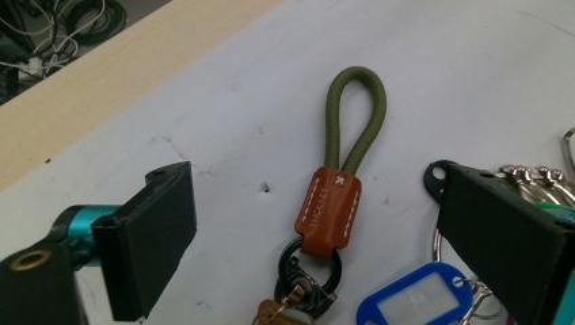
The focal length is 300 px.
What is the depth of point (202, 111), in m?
0.164
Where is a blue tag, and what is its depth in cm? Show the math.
Position in the image: (427, 298)
Edges: (376, 293), (472, 293)
Size in pixels = 472 − 376 = 96 px
True size ≈ 3.7 cm
Distance from the camera = focal length × true size / size in pixels = 300 × 3.7 / 96 = 11.6 cm
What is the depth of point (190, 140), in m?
0.158
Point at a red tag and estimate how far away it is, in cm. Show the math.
Position in the image: (324, 222)
Edges: (314, 255), (341, 171)
Size in pixels = √((341 − 314)² + (255 − 171)²) = 88 px
True size ≈ 3.8 cm
Distance from the camera = focal length × true size / size in pixels = 300 × 3.8 / 88 = 13.0 cm
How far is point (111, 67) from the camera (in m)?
0.200
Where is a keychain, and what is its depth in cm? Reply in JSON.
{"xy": [304, 298], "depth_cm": 12.0}
